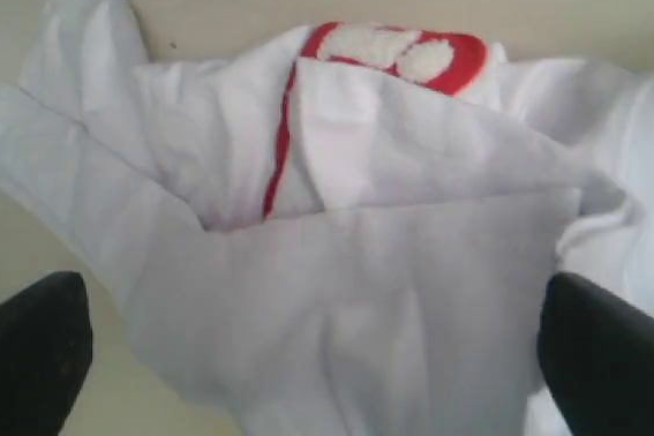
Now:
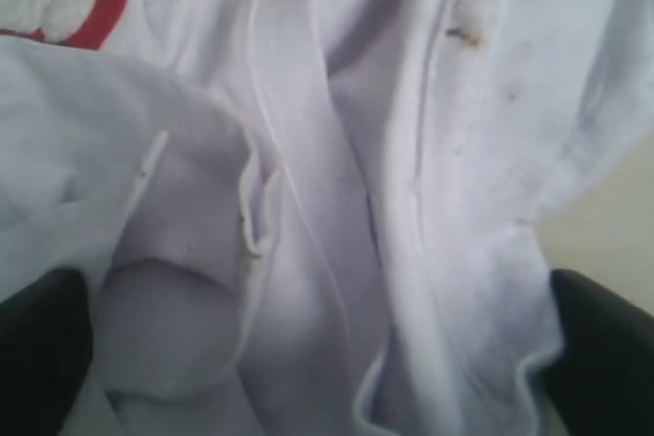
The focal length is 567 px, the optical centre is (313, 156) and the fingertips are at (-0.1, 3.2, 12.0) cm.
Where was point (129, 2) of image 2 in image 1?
[487, 63]
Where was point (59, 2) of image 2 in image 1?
[417, 51]
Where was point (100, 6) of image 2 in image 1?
[458, 61]
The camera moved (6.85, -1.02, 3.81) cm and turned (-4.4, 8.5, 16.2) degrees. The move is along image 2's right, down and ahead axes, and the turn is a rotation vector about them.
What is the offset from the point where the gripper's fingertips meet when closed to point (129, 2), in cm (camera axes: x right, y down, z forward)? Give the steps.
In image 1: (487, 63)
Lens distortion: small
Without the rotation = (487, 63) rotated by (4.4, -8.5, -16.2) degrees = (364, -11)
Shift in x = 364 - 129 = 235 px
Pixels from centre = 364 - 313 = 51 px
Depth = (focal length · move right - pixels from centre · move ahead) / shift = (567 · 6.85 - 51 · 3.81) / 235 = (3883.95 - 194.31) / 235 = 3689.64 / 235 = 15.7 cm
Right of the camera = (x - centre x) · depth / focal length = (129 - 313) · 15.7 / 567 = -5.1 cm
Down from the camera = (y - centre y) · depth / focal length = (2 - 156) · 15.7 / 567 = -4.3 cm
From the fingertips = (right, down, depth) - fingertips = (-5.1, -4.3, 15.7) - (-0.1, 3.2, 12.0) = (-5.0, -7.5, 3.7) cm
Between the fingers? no
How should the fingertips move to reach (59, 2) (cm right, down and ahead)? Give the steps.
In image 1: (417, 51)
Lens distortion: small
Without the rotation = (417, 51) rotated by (4.4, -8.5, -16.2) degrees = (294, -6)
Shift in x = 294 - 59 = 235 px
Pixels from centre = 294 - 313 = -19 px
Depth = (focal length · move right - pixels from centre · move ahead) / shift = (567 · 6.85 - (-19) · 3.81) / 235 = (3883.95 - (-72.39)) / 235 = 3956.34 / 235 = 16.8 cm
Right of the camera = (x - centre x) · depth / focal length = (59 - 313) · 16.8 / 567 = -7.5 cm
Down from the camera = (y - centre y) · depth / focal length = (2 - 156) · 16.8 / 567 = -4.6 cm
From the fingertips = (right, down, depth) - fingertips = (-7.5, -4.6, 16.8) - (-0.1, 3.2, 12.0) = (-7.4, -7.8, 4.8) cm
Between the fingers? no
